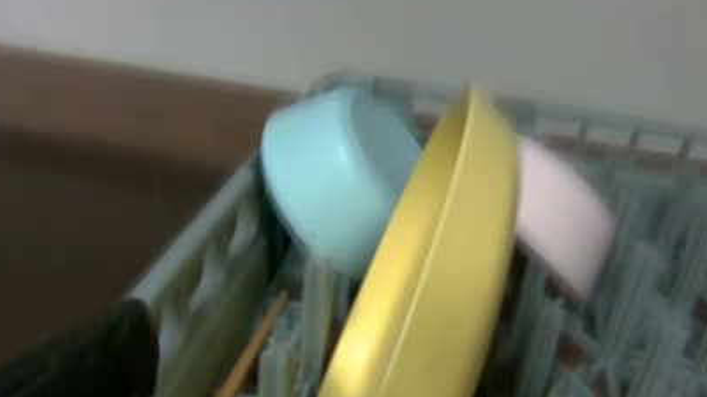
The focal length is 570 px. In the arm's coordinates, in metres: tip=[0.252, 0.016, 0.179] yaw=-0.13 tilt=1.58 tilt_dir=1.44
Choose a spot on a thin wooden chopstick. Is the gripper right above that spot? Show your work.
Thin wooden chopstick: pixel (233, 378)
Where the gripper would land: below the image
Error right in the image ~ -0.081 m
Error up in the image ~ 0.137 m
Image right, in the arm's axes = (cos(yaw), sin(yaw)) = (cos(-0.13), sin(-0.13)) = (0.992, -0.130)
Image up, in the arm's axes = (-sin(yaw), cos(yaw)) = (0.130, 0.992)
Move = error right * image right + error up * image up = -0.081 * (0.992, -0.130) + 0.137 * (0.130, 0.992) = (-0.063, 0.146) m
Goal = tip + move = (0.252, 0.016) + (-0.063, 0.146) = (0.189, 0.162) m
Distance to move = sqrt((-0.063)**2 + 0.146**2) = 0.159 m
Lined up (within 0.02 m)? 0.159 >= 0.02, so no
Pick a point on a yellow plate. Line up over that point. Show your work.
Yellow plate: pixel (406, 366)
Where the gripper would land: below the image
Error right in the image ~ -0.003 m
Error up in the image ~ 0.012 m
Image right, in the arm's axes = (cos(yaw), sin(yaw)) = (cos(-0.13), sin(-0.13)) = (0.992, -0.130)
Image up, in the arm's axes = (-sin(yaw), cos(yaw)) = (0.130, 0.992)
Move = error right * image right + error up * image up = -0.003 * (0.992, -0.130) + 0.012 * (0.130, 0.992) = (-0.001, 0.012) m
Goal = tip + move = (0.252, 0.016) + (-0.001, 0.012) = (0.251, 0.028) m
Distance to move = sqrt((-0.001)**2 + 0.012**2) = 0.012 m
Lined up already (within 0.02 m)? 0.012 < 0.02, so yes
